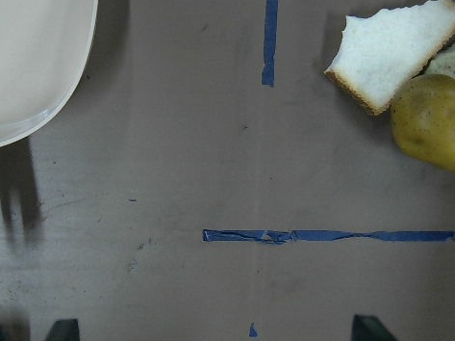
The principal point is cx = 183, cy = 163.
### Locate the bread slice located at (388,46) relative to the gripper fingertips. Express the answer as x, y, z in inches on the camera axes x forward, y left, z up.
8.2, -6.2, 6.2

